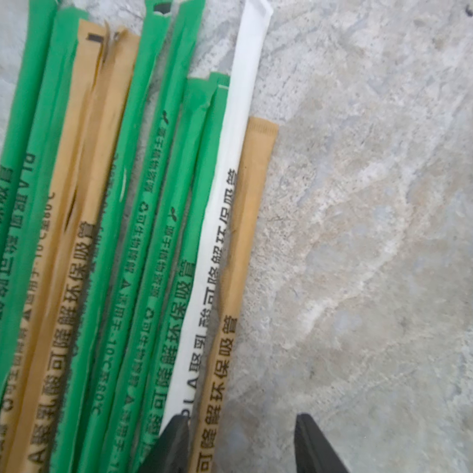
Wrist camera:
Am I, at my fingertips, closer than 2 inches to the green straw at column 161, row 367?
Answer: Yes
